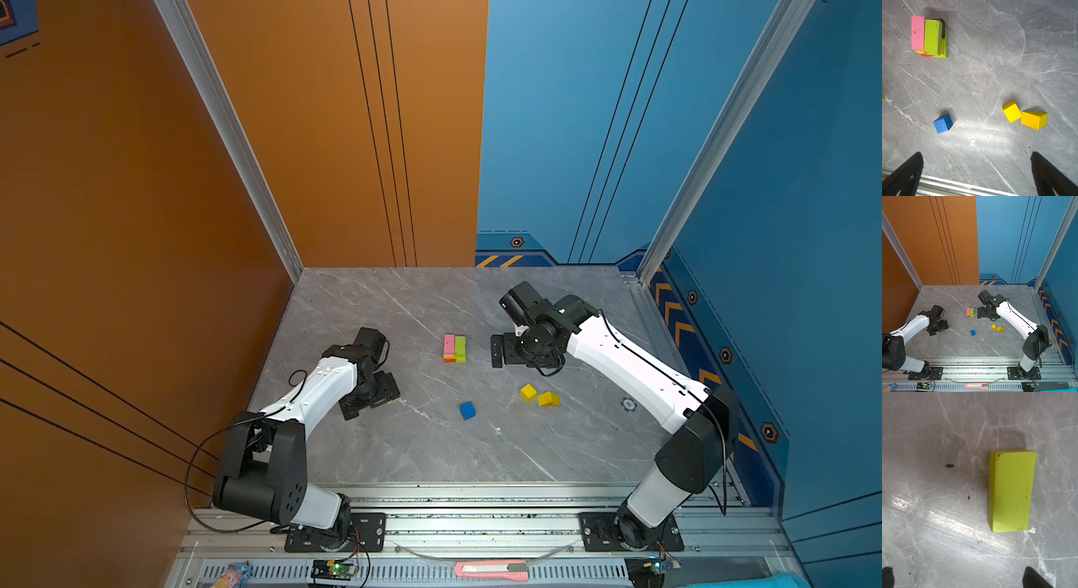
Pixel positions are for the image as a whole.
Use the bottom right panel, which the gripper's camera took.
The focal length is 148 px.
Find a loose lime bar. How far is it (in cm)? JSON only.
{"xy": [1011, 491], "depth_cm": 11.2}
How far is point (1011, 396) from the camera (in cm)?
10.5
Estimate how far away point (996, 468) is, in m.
0.106
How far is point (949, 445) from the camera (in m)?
0.114
